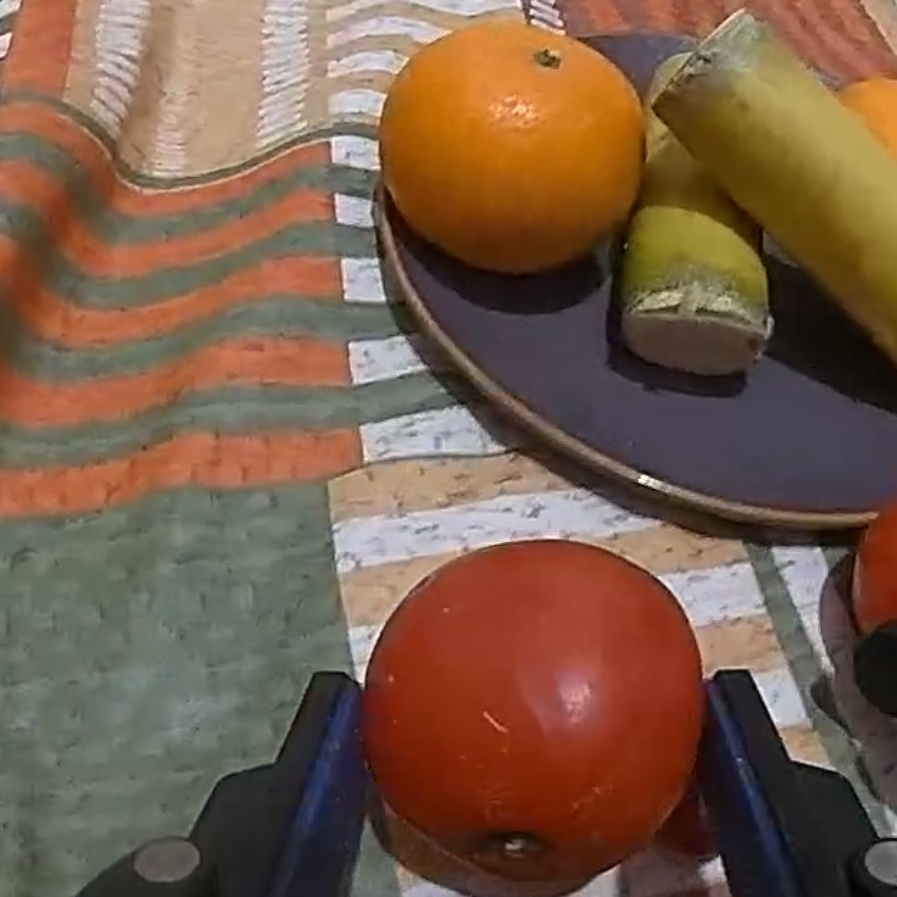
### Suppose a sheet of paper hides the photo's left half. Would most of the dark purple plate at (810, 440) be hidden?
No

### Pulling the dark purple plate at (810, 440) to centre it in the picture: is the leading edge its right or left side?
Left

